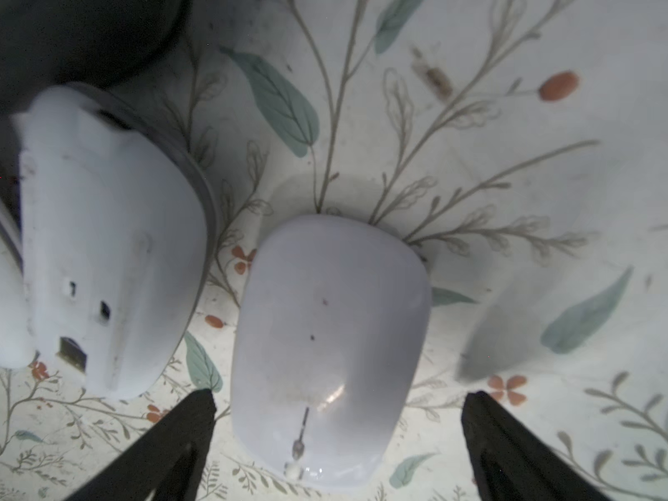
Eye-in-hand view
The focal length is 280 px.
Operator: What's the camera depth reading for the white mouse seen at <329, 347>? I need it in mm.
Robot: Roughly 83 millimetres from the viewpoint.
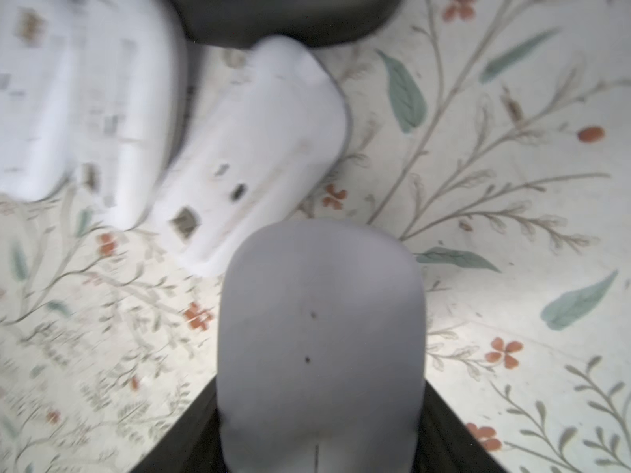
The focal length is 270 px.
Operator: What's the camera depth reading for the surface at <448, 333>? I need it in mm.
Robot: Roughly 129 millimetres from the viewpoint.
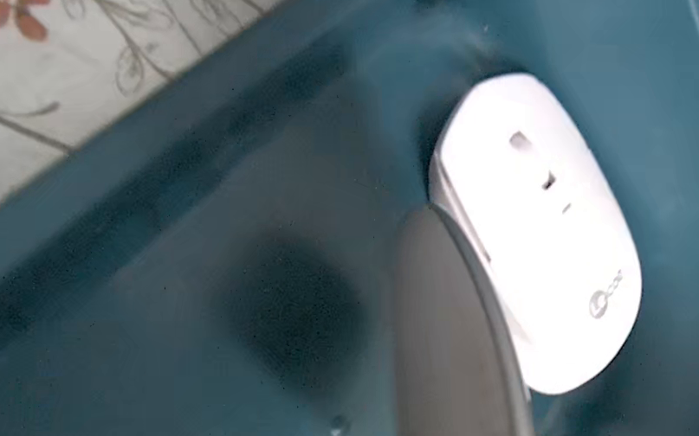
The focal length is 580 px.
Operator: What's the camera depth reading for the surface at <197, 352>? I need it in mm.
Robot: Roughly 141 millimetres from the viewpoint.
